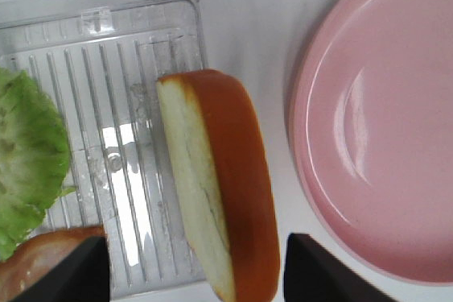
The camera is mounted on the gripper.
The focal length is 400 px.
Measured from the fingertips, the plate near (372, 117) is eight inches away.
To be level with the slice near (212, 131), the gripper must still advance one inch.
